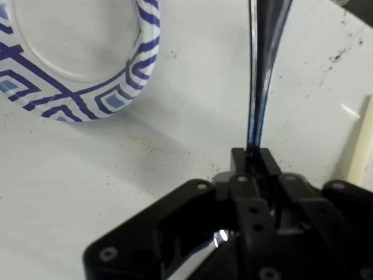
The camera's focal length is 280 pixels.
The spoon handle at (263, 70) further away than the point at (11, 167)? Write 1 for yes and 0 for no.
0

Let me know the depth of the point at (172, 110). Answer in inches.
Approximately 9.6 in.

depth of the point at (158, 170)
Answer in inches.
Approximately 10.8 in.

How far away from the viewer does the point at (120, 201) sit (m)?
Approximately 0.303 m.

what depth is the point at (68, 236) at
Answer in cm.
Approximately 34.5 cm.

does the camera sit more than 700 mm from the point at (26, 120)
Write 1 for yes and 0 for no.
0

